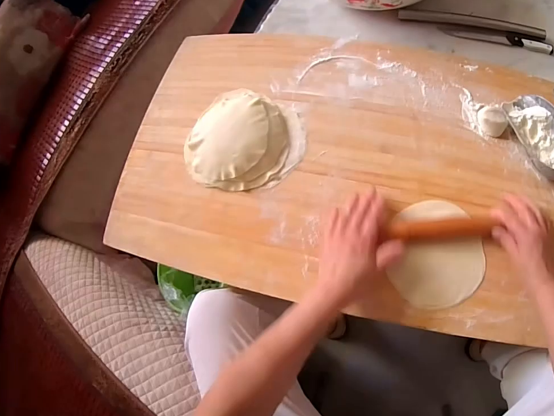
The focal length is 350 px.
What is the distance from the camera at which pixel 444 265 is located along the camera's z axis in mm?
459

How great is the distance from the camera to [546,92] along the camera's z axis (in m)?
0.481

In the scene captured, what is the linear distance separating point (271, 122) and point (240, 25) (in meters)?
0.780

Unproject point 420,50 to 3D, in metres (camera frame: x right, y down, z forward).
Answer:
(0.259, -0.316, 0.593)

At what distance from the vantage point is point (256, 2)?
47.27 inches

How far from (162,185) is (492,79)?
0.649 meters

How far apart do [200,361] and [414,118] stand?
0.522 metres

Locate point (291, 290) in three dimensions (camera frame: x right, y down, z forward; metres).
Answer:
(0.019, 0.124, 0.517)

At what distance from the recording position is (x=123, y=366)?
0.651 metres

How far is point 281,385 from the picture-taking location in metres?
0.374

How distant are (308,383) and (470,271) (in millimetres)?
644

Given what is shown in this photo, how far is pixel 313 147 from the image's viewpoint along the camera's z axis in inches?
22.82

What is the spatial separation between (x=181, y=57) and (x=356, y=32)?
0.393m

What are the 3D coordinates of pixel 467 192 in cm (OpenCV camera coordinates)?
(29.0, -2.8, 47.9)

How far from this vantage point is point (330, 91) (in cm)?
60.2

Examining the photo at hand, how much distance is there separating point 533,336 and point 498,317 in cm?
6.7

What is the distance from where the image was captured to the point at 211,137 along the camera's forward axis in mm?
597

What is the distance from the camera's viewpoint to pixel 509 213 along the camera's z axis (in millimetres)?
420
